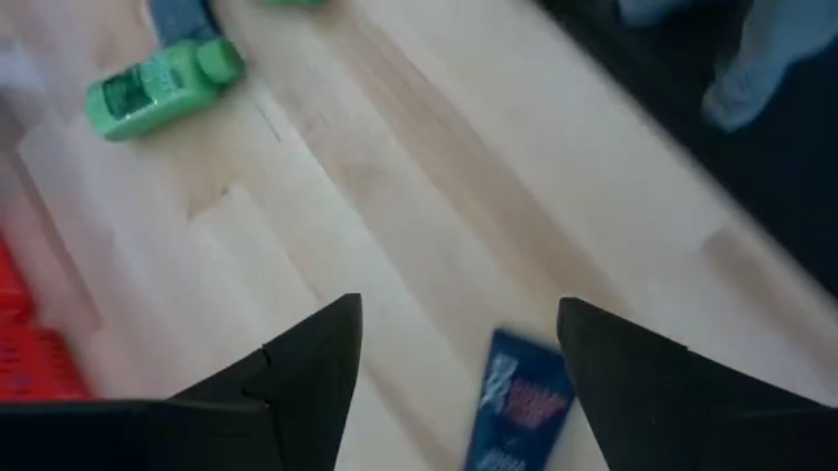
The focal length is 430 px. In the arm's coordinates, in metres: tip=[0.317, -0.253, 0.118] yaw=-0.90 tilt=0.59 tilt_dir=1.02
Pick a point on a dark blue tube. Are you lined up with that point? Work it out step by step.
Dark blue tube: at (528, 394)
Going straight down, the gripper lands at: (492, 320)
Error right in the picture ≈ 0.016 m
Error up in the picture ≈ -0.033 m
Picture right, in the arm's axes = (cos(yaw), sin(yaw)) = (cos(-0.90), sin(-0.90)) = (0.622, -0.783)
Picture up, in the arm's axes = (-sin(yaw), cos(yaw)) = (0.783, 0.622)
Move = error right × picture right + error up × picture up = 0.016 × (0.622, -0.783) + (-0.033) × (0.783, 0.622) = (-0.016, -0.033) m
New position = tip + move = (0.317, -0.253) + (-0.016, -0.033) = (0.301, -0.286) m
Length of the move = √((-0.016)² + (-0.033)²) = 0.037 m
Lined up (within 0.02 m)? 0.037 ≥ 0.02, so no
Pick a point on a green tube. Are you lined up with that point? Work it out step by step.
Green tube: at (166, 87)
Going straight down, the gripper lands at: (492, 320)
Error right in the picture ≈ -0.177 m
Error up in the picture ≈ 0.132 m
Picture right, in the arm's axes = (cos(yaw), sin(yaw)) = (cos(-0.90), sin(-0.90)) = (0.622, -0.783)
Picture up, in the arm's axes = (-sin(yaw), cos(yaw)) = (0.783, 0.622)
Move = error right × picture right + error up × picture up = -0.177 × (0.622, -0.783) + 0.132 × (0.783, 0.622) = (-0.007, 0.221) m
New position = tip + move = (0.317, -0.253) + (-0.007, 0.221) = (0.310, -0.032) m
Length of the move = √((-0.007)² + 0.221²) = 0.221 m
Lined up (within 0.02 m)? 0.221 ≥ 0.02, so no
